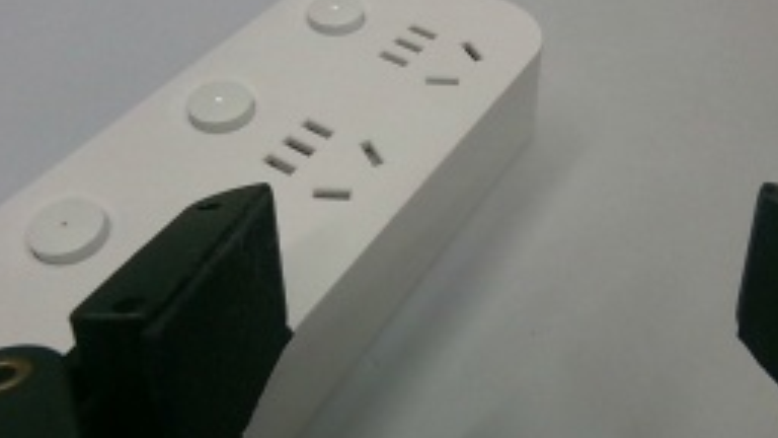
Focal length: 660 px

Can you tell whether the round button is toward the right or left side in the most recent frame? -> left
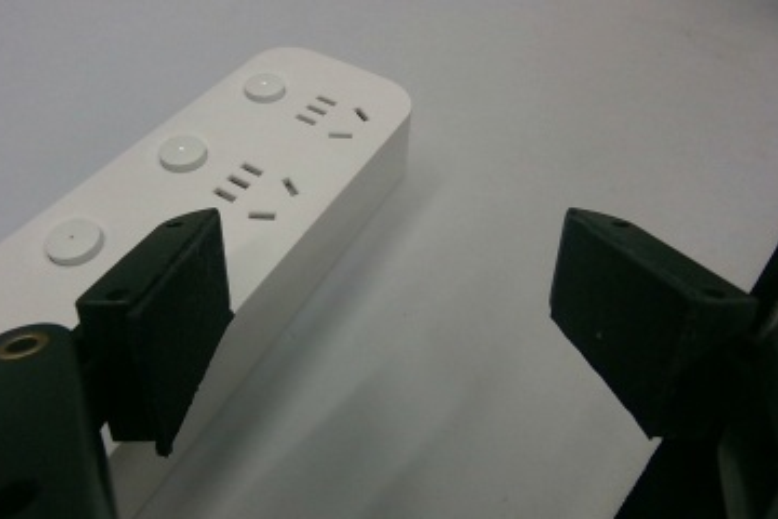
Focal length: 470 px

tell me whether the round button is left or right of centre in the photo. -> left
